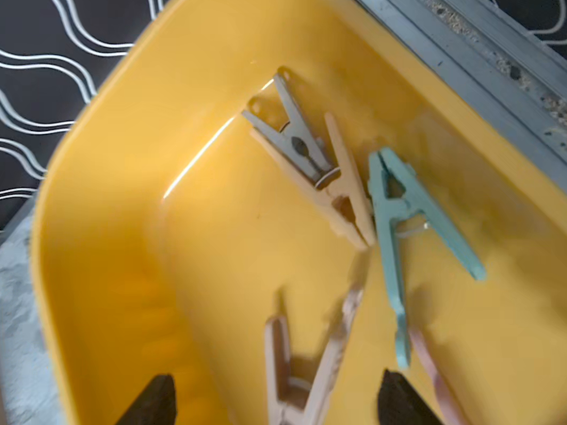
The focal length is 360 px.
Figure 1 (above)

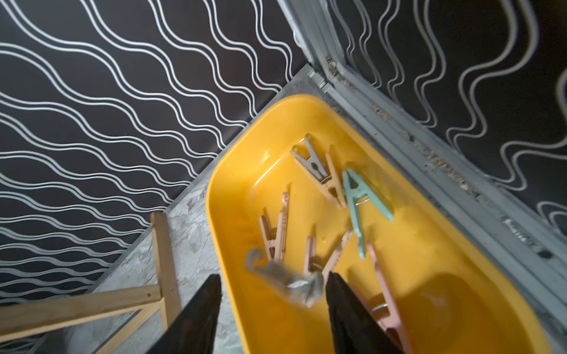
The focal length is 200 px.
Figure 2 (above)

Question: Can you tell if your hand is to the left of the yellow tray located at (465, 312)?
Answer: yes

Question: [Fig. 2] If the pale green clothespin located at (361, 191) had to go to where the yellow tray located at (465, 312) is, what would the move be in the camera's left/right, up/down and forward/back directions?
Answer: right by 5.4 cm; down by 7.6 cm; back by 4.4 cm

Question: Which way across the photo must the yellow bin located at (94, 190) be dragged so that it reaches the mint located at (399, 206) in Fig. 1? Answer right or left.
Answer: right

